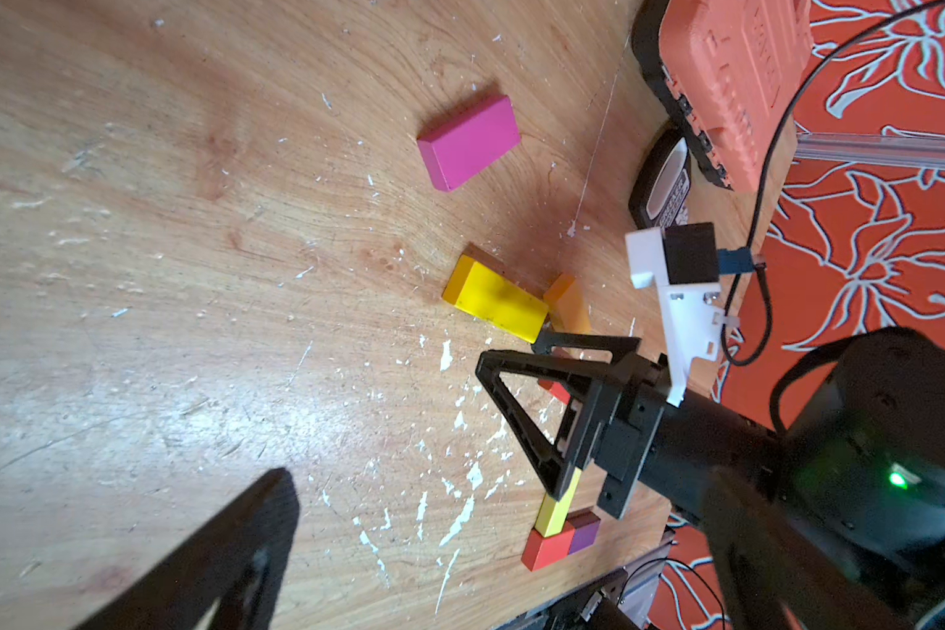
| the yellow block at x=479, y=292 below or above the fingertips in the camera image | Above. |
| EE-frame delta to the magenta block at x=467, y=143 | Left by 1.6 cm, then up by 3.5 cm, then forward by 16.8 cm. |
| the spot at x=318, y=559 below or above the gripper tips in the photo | Below. |
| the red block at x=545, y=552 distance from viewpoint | 39.8 cm. |
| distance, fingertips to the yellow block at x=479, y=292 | 17.2 cm. |
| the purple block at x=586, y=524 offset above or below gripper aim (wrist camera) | Down by 36.1 cm. |
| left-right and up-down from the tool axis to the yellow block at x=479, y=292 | Left by 1.0 cm, then down by 5.2 cm. |
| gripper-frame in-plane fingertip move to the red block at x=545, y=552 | Right by 4.7 cm, then down by 33.1 cm. |
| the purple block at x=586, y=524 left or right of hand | Right. |
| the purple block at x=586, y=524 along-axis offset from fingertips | 21.6 cm. |
